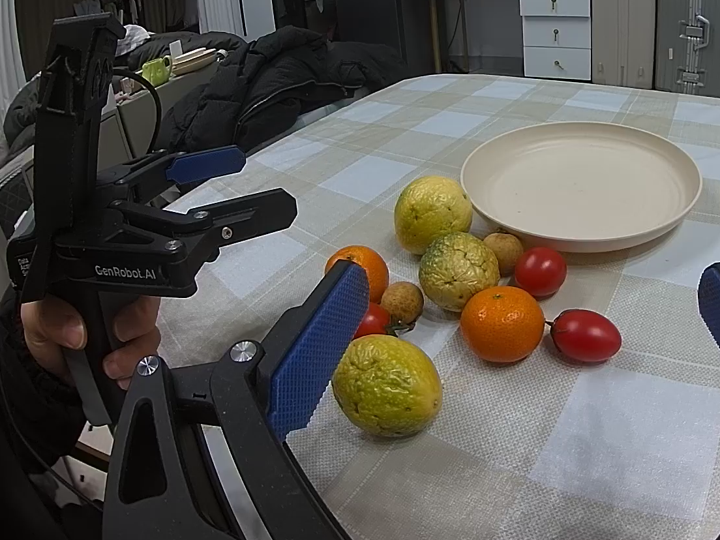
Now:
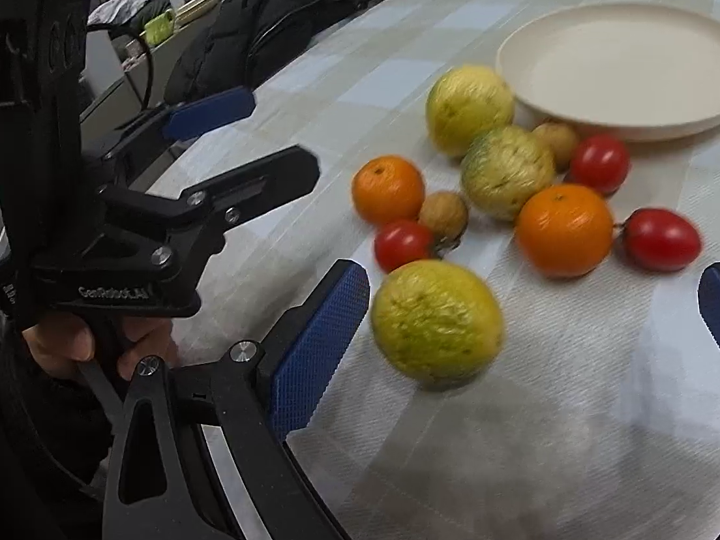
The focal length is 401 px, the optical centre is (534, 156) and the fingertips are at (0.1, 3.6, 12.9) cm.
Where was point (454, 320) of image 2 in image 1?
[400, 382]
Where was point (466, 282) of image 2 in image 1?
[413, 354]
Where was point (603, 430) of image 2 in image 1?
[522, 488]
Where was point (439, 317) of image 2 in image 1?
[387, 379]
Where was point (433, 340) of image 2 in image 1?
[381, 396]
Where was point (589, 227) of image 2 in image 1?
[520, 322]
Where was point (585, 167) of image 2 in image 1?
[526, 272]
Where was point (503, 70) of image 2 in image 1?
[466, 182]
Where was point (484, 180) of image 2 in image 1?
[437, 276]
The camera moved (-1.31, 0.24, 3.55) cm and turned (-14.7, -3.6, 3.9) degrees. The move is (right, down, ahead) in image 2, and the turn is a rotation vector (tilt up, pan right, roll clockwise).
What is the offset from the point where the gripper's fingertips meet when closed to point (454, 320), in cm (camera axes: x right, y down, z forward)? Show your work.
Match in image 1: (400, 382)
Lens distortion: too large to triangulate
Depth by eye ≈ 12.1 cm
Right of the camera ≈ -2.6 cm
Down from the camera ≈ 5.4 cm
Offset = (right, down, depth) - fingertips = (-2.6, 5.4, 12.1) - (0.1, 3.6, 12.9) = (-2.7, 1.8, -0.8) cm
Between the fingers? maybe
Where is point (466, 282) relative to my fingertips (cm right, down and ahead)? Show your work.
Match in image 1: (413, 354)
Lens distortion: too large to triangulate
Depth by eye ≈ 13.3 cm
Right of the camera ≈ -2.3 cm
Down from the camera ≈ 4.4 cm
Offset = (right, down, depth) - fingertips = (-2.3, 4.4, 13.3) - (0.1, 3.6, 12.9) = (-2.4, 0.8, 0.4) cm
Between the fingers? maybe
